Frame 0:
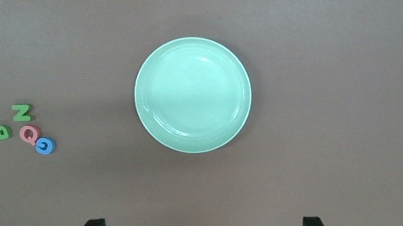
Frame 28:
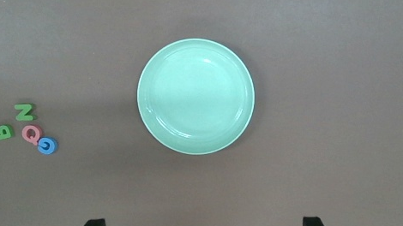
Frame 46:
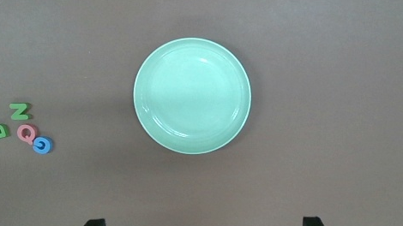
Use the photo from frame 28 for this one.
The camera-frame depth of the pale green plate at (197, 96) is 58.1 cm.
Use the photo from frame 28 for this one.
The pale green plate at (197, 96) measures 20.0 cm across.
